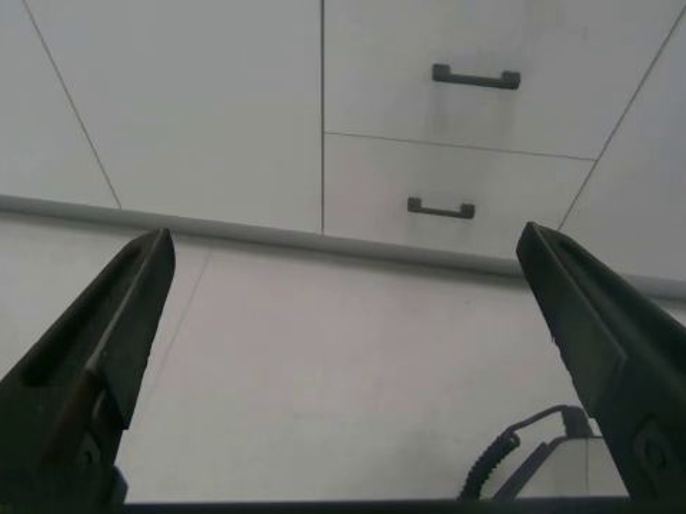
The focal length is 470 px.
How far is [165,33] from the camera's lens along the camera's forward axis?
0.608 metres

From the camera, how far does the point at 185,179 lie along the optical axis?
807 mm

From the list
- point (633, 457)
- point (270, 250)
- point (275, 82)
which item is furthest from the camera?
point (270, 250)

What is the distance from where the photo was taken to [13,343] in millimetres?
802

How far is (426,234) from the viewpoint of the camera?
2.747ft

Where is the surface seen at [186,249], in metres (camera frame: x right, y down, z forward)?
(-0.321, -0.015, 0.952)

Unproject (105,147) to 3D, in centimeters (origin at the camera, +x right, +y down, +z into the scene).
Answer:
(-40.0, -18.3, 77.4)

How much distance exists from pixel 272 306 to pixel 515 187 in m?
0.463

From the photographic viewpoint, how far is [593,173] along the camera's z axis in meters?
0.699

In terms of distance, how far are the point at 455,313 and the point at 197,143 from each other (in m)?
0.547

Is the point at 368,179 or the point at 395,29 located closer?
the point at 395,29

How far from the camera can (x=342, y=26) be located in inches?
22.72

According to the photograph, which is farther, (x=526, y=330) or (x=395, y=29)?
(x=526, y=330)

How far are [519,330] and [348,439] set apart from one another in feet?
1.247

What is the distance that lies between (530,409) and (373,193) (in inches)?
17.20

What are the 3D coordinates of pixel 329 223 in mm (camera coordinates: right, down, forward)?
(-27, -58, 848)

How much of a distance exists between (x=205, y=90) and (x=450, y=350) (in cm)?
58.7

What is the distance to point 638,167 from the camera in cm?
68.2

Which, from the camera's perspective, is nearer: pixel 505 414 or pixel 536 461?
pixel 536 461

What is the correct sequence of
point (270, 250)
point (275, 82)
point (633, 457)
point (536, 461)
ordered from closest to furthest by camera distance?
point (633, 457) < point (536, 461) < point (275, 82) < point (270, 250)

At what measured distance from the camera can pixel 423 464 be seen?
2.366ft

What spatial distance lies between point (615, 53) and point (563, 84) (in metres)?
0.059

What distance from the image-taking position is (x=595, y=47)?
1.854ft
